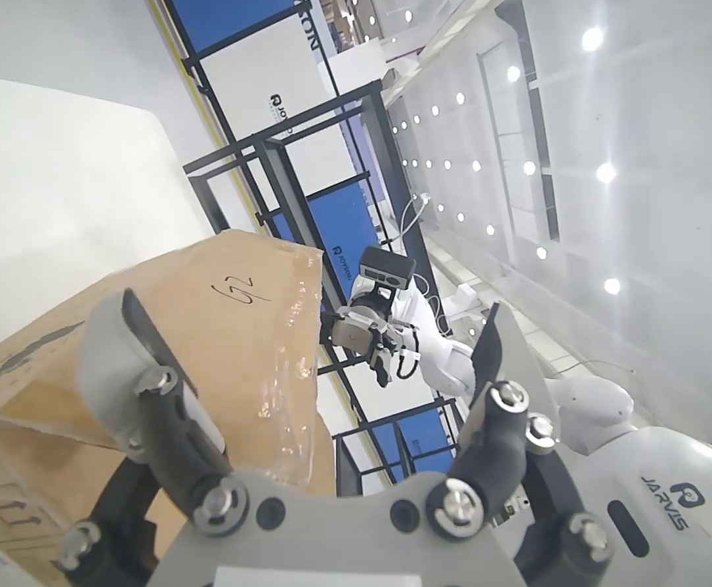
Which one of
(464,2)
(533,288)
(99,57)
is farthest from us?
(533,288)

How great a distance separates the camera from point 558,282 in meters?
5.23

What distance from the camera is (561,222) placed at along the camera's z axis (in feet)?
15.69

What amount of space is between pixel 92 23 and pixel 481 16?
16.003ft

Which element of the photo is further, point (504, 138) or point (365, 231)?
point (504, 138)

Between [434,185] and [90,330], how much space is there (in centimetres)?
674.9

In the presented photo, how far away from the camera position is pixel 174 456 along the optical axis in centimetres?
6.6

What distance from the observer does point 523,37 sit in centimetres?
403.4

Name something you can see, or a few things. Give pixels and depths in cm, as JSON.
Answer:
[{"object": "round ceiling lamps", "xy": [606, 172], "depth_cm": 395.2}]

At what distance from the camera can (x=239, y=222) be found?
2.71m

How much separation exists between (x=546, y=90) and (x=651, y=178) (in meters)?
1.70

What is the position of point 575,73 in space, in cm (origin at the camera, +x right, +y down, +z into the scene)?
(268.2, -267.3, 372.7)

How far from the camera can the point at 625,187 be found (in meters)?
3.85

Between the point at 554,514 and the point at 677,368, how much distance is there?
5.93 m

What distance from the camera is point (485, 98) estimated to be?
15.768 feet

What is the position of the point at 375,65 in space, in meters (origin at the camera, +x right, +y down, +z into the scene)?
(0.262, -2.968, 4.010)

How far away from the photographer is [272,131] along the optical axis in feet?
2.67

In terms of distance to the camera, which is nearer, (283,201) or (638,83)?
(283,201)
